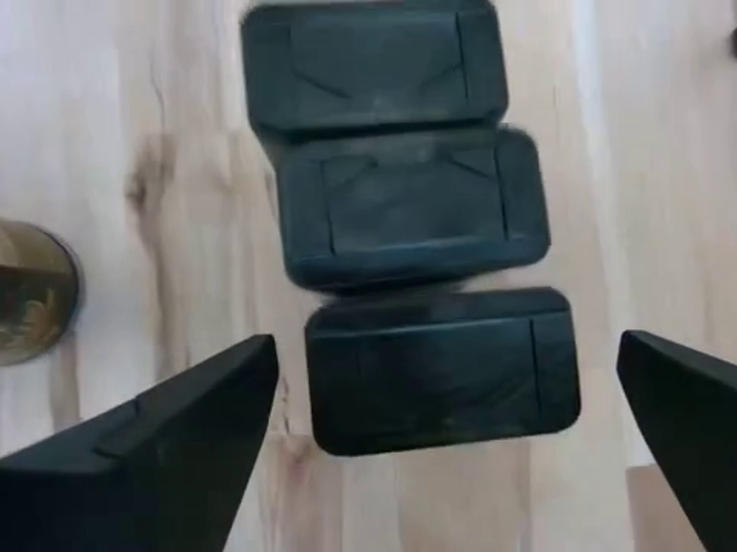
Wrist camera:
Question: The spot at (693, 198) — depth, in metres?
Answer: around 0.191 metres

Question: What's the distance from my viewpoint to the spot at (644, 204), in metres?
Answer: around 0.190 metres

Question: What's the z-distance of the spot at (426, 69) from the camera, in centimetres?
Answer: around 10.5 centimetres

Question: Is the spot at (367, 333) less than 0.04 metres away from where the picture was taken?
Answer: no

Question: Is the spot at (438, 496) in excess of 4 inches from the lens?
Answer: yes

